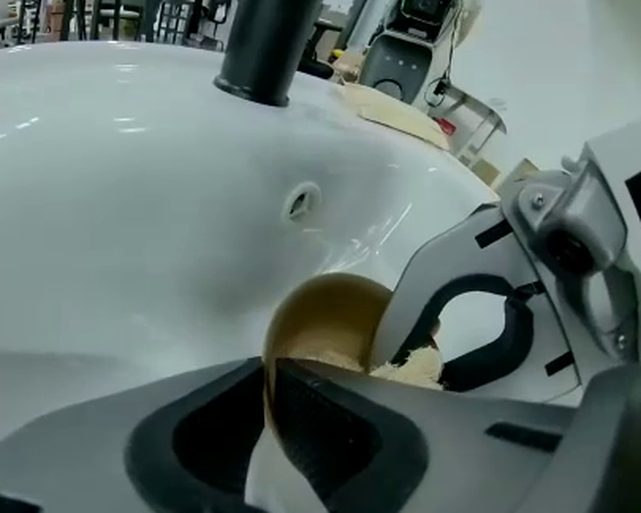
Prompt: how far away is the spot at (x=163, y=162) from the camera in this shot
[m] Digits only.
Response: 0.074

Prompt: Is the spot at (x=114, y=152) less than 0.04 m from the camera? (Y/N)
Response: N

Prompt: Which one's nearer, the spot at (x=236, y=181) or the spot at (x=348, y=331)?
Response: spot at (x=236, y=181)

Prompt: Figure out whether the spot at (x=303, y=124) or the spot at (x=255, y=113) is nearer the camera.
Response: spot at (x=255, y=113)

Prompt: Where along the depth axis is the spot at (x=121, y=67), counting from the camera, in m? Digits only.
Response: 0.071

